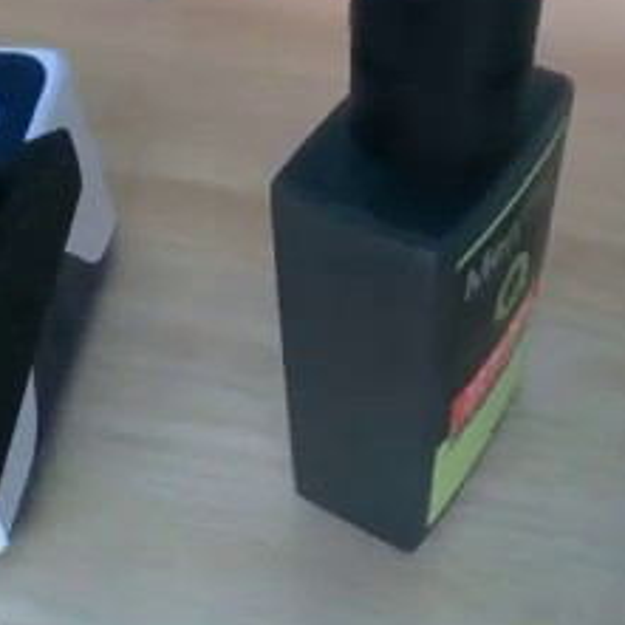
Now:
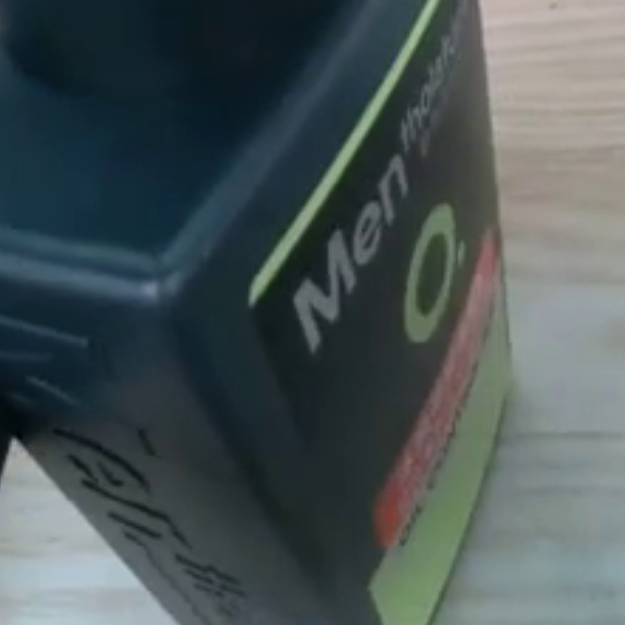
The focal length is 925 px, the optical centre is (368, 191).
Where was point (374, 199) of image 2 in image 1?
[504, 238]
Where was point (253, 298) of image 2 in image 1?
[457, 269]
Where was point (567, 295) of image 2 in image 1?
[561, 333]
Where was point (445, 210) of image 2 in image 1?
[525, 255]
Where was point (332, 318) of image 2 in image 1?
[475, 290]
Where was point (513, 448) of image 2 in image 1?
[511, 420]
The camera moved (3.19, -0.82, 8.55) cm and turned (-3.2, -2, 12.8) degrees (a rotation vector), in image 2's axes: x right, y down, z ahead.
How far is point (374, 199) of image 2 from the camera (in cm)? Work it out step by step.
In image 1: (504, 238)
Lens distortion: small
Corrected for the turn = (504, 238) rotated by (3.2, 2, -12.8) degrees = (538, 152)
Shift in x = 538 - 374 = 164 px
Pixels from centre = 538 - 368 = 170 px
Depth = (focal length * move right - pixels from centre * move ahead) / shift = (925 * 3.19 - 170 * 8.55) / 164 = (2950.75 - 1453.5) / 164 = 1497.25 / 164 = 9.1 cm
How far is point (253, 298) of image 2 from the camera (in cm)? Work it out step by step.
In image 1: (457, 269)
Lens distortion: small
Corrected for the turn = (457, 269) rotated by (3.2, 2, -12.8) degrees = (499, 193)
Shift in x = 499 - 253 = 246 px
Pixels from centre = 499 - 368 = 131 px
Depth = (focal length * move right - pixels from centre * move ahead) / shift = (925 * 3.19 - 131 * 8.55) / 246 = (2950.75 - 1120.05) / 246 = 1830.7 / 246 = 7.4 cm
